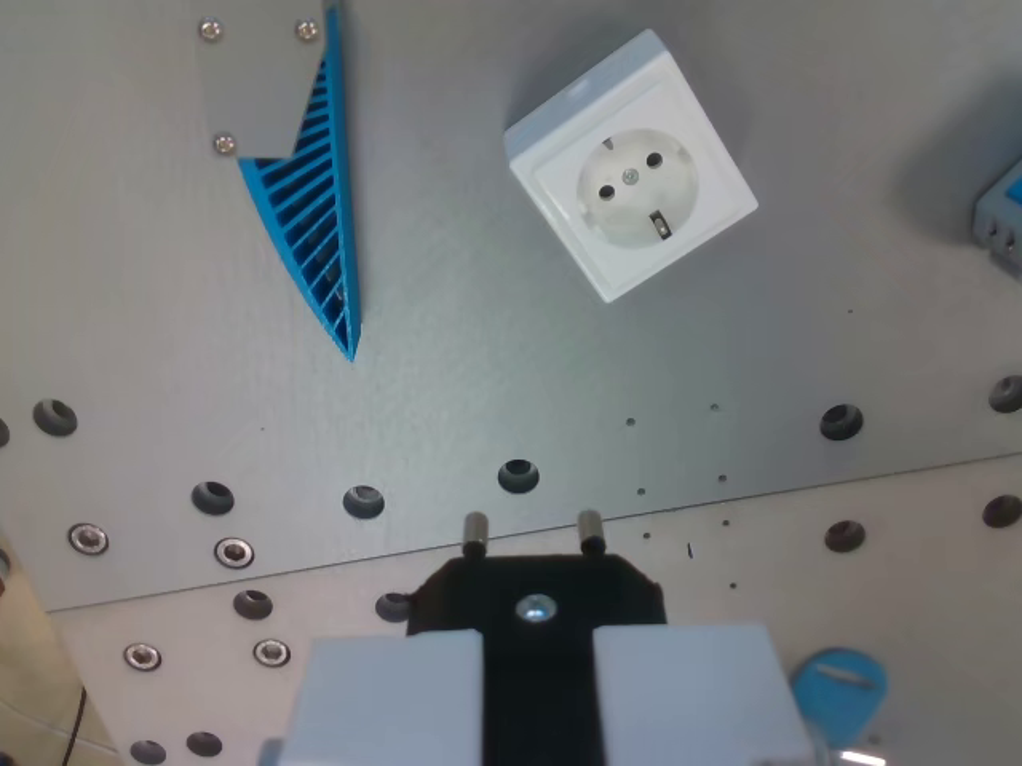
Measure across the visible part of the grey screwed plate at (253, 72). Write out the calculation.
Actual span: about 3.5 cm
Edges: (200, 78), (313, 78)
Apparent span = 313 - 200 = 113 px
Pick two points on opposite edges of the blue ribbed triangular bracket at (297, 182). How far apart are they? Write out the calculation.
Actual span: about 3.4 cm
Edges: (248, 186), (348, 179)
Apparent span = sqrt((348 - 248)^2 + (186 - 179)^2) = 100 px
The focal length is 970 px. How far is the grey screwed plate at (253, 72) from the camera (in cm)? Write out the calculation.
Distance from the camera = focal length * actual span / apparent span = 970 * 3.5 / 113 = 30.0 cm
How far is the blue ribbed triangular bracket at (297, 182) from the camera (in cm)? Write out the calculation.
Distance from the camera = focal length * actual span / apparent span = 970 * 3.4 / 100 = 33.0 cm
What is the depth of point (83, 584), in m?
0.446
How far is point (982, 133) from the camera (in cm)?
36.1
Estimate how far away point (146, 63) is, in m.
0.343
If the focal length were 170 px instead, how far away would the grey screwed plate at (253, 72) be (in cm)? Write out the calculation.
Distance from the camera = focal length * actual span / apparent span = 170 * 3.5 / 113 = 5.3 cm
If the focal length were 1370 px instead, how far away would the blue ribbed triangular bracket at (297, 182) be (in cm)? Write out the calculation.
Distance from the camera = focal length * actual span / apparent span = 1370 * 3.4 / 100 = 46.6 cm
